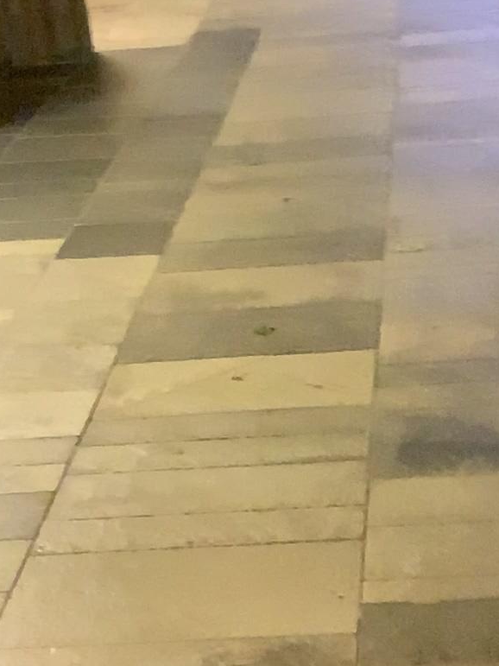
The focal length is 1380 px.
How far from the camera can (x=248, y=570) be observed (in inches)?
94.1

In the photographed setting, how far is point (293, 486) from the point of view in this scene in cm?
261

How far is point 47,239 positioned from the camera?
3.87 m

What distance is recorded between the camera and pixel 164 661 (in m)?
2.20

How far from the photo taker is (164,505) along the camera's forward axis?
2.60m

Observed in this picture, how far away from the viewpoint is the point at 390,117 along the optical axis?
452cm

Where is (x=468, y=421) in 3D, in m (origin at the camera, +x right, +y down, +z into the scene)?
(0.44, 0.18, 2.73)

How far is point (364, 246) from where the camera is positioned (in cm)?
358

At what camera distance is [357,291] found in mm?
3335

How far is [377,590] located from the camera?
2.30 metres
